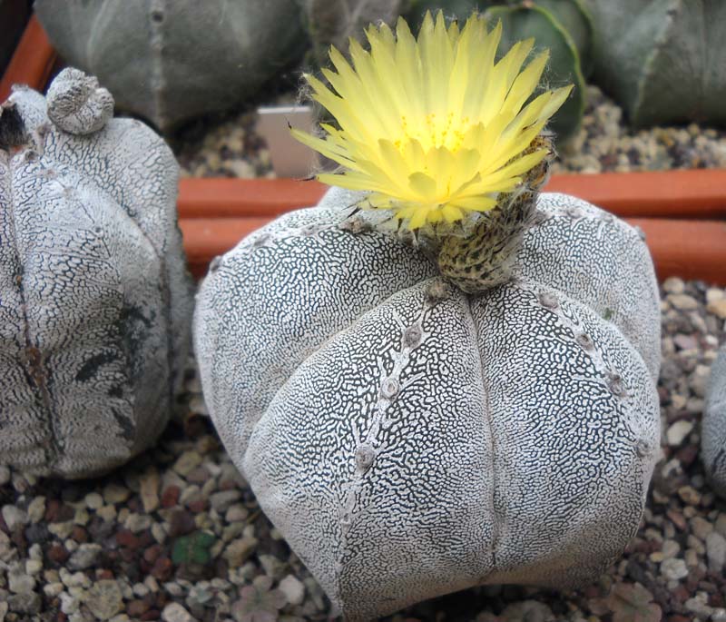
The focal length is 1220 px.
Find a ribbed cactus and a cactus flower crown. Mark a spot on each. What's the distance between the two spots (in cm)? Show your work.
Ribbed cactus: pixel (437, 403), depth ~ 24.0 cm
Cactus flower crown: pixel (434, 120), depth ~ 24.1 cm
Gap in the image plane ~ 5.6 cm
Depth gap = 24.1 - 24.0 = 0.1 cm
Distance = sqrt(gap in the image plane**2 + depth gap**2) = sqrt(5.6**2 + 0.1**2) = 5.6 cm
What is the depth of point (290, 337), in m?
0.256
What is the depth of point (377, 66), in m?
0.238
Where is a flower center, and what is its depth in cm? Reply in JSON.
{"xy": [434, 132], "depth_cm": 24.1}
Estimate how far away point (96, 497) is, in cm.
32.5
